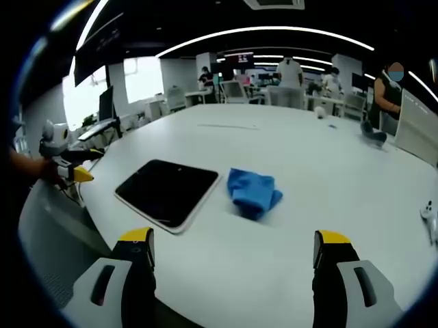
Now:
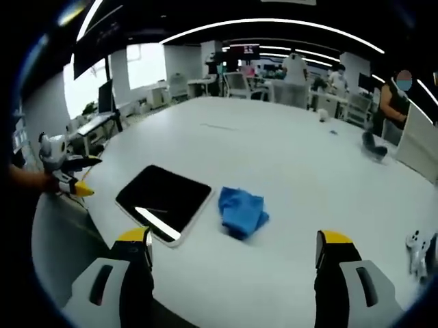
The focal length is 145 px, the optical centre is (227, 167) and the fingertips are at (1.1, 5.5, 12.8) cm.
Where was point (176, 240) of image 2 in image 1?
[180, 225]
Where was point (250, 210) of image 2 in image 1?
[262, 189]
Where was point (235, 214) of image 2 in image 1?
[247, 193]
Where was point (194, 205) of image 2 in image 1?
[200, 191]
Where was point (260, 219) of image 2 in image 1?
[273, 198]
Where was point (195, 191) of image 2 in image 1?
[201, 178]
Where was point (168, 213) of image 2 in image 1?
[171, 200]
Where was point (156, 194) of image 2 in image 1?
[159, 183]
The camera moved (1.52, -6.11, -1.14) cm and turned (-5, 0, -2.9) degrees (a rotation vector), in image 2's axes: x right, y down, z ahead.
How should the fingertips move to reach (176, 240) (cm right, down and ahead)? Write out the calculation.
In image 1: (180, 225)
Lens distortion: too large to triangulate
Depth by eye ≈ 22.4 cm
Right of the camera ≈ -9.2 cm
Down from the camera ≈ 13.0 cm
Offset = (right, down, depth) - fingertips = (-9.2, 13.0, 22.4) - (1.1, 5.5, 12.8) = (-10.3, 7.5, 9.6) cm
Is that point where the fingertips would close? no
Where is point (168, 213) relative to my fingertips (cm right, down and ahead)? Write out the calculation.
In image 1: (171, 200)
Lens distortion: too large to triangulate
Depth by eye ≈ 26.9 cm
Right of the camera ≈ -12.3 cm
Down from the camera ≈ 9.5 cm
Offset = (right, down, depth) - fingertips = (-12.3, 9.5, 26.9) - (1.1, 5.5, 12.8) = (-13.4, 4.0, 14.1) cm
Is that point where the fingertips would close? no
